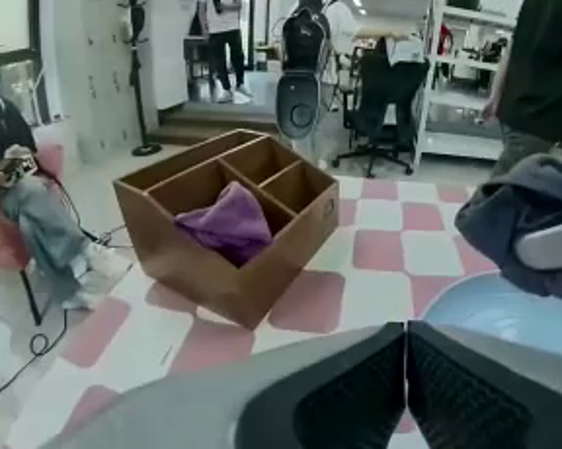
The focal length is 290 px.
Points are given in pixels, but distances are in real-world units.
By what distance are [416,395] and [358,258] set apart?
0.262 metres

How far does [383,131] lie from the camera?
2.048 m

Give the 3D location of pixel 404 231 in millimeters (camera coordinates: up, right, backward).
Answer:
(-13, 168, -387)

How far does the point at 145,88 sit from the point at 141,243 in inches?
119.96

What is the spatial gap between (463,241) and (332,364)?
1.164 feet

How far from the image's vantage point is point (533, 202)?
11.7 cm

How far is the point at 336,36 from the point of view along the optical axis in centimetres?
168.9

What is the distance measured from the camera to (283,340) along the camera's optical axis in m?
0.273

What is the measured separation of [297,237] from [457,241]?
0.726 feet

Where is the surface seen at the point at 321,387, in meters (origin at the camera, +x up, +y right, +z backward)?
(-0.042, 0.008, -0.074)

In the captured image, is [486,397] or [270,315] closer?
[486,397]

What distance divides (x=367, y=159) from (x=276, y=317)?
242.0 cm

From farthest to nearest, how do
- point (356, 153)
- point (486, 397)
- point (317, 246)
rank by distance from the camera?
point (356, 153), point (317, 246), point (486, 397)

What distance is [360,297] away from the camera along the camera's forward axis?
30.2cm

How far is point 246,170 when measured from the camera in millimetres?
387

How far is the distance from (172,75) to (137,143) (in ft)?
2.939

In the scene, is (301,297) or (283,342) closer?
(283,342)

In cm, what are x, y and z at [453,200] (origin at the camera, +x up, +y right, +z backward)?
(3.7, 28.8, -44.2)

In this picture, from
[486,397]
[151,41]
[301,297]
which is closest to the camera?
[486,397]

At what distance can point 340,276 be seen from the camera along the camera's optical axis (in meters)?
0.333

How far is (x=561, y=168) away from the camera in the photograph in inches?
4.12

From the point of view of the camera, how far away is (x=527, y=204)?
119mm

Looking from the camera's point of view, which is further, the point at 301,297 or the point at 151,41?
the point at 151,41
